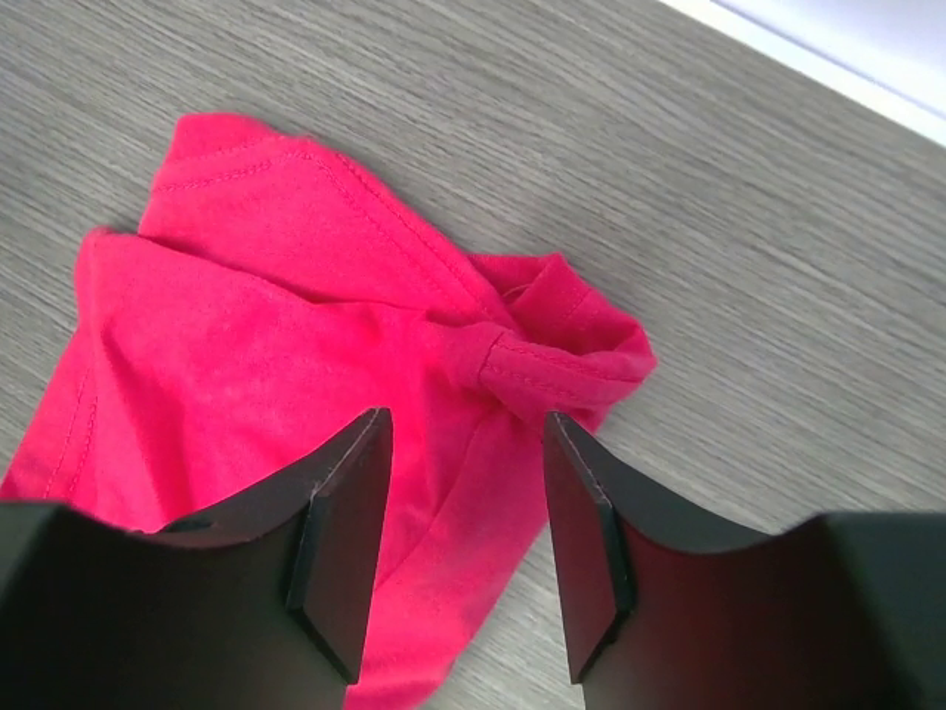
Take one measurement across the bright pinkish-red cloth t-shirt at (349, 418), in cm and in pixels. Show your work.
Physical size ≈ 19.2 cm
Edges: (81, 252), (536, 533)
Size in pixels = sqrt((536 - 81)^2 + (533 - 252)^2) = 535 px
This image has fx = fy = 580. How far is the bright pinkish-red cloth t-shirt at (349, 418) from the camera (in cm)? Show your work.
Depth = focal length * physical size / size in pixels = 580 * 19.2 / 535 = 20.8 cm
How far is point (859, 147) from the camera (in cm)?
19.4
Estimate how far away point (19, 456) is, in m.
0.22
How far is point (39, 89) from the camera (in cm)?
22.1
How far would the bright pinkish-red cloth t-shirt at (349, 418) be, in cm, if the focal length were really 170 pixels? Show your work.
Depth = focal length * physical size / size in pixels = 170 * 19.2 / 535 = 6.1 cm
